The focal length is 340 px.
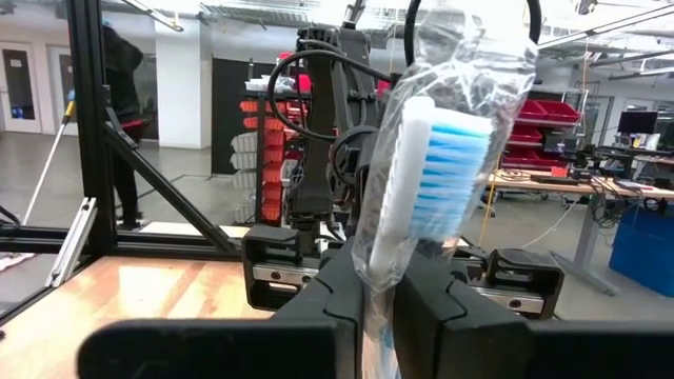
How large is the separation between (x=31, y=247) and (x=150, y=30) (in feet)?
18.056

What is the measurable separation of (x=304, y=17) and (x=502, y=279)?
17.099 feet

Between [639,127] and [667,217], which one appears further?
[639,127]

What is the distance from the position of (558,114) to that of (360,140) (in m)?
5.426

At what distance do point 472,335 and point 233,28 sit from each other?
5722 millimetres

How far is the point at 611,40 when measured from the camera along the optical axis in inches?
181.34

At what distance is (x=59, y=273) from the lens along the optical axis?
0.512 m

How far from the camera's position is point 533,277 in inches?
7.57

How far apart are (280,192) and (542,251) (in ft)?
7.809

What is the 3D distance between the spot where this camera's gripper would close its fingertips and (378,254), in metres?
0.031

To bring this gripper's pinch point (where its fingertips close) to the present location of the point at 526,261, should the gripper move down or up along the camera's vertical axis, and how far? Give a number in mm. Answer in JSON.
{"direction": "down", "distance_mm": 22}

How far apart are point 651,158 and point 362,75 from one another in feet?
18.129

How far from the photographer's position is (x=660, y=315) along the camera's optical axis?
2169mm

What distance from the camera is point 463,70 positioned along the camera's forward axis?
0.072 meters

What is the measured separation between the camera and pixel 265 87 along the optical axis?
8.267 feet

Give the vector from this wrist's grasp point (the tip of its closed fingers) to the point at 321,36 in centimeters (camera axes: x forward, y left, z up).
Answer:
(32.1, 3.2, 21.6)

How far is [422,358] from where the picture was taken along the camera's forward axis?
2.57 inches

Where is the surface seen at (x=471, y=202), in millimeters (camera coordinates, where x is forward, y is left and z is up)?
(76, -30, -3)

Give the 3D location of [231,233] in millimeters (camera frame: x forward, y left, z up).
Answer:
(703, 223, -87)

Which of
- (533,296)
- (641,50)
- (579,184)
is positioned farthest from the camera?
(641,50)

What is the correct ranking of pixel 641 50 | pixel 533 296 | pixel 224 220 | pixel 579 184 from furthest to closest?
1. pixel 641 50
2. pixel 224 220
3. pixel 579 184
4. pixel 533 296

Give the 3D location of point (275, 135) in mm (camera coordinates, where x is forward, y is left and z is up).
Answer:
(2568, 478, 424)

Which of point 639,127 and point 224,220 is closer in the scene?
point 224,220

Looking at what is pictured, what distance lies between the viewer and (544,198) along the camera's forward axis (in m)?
5.014

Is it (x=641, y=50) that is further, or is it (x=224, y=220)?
(x=641, y=50)

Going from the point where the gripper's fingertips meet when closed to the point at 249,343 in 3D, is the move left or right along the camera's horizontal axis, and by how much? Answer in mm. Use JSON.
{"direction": "left", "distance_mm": 19}

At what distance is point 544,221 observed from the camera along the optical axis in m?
3.921
